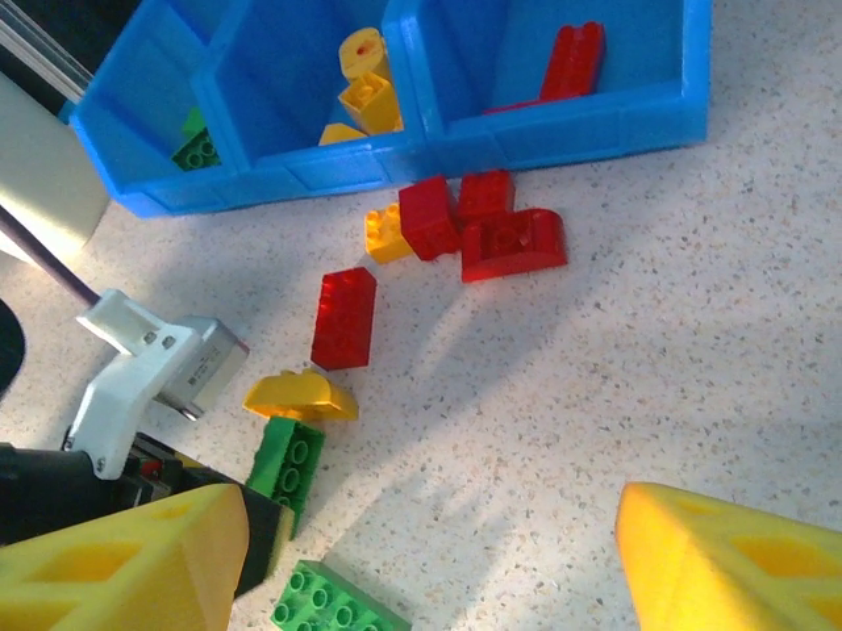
Want the green lego seen at (287,454) closer to the image centre? Push it from which side, right or left?
left

If you faced the camera, which of your ears, left or right, would be nearer to the blue tray seen at (253,62)?
right

If the green lego seen at (287,454) were slid sideways to the nearer side edge of the photo, which edge would it reach, left or right?
left

